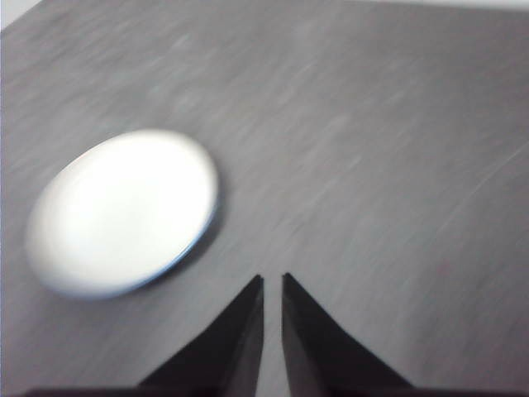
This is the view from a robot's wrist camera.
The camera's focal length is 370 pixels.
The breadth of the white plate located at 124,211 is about 25.2 cm.
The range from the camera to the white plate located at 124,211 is 45.5 cm.
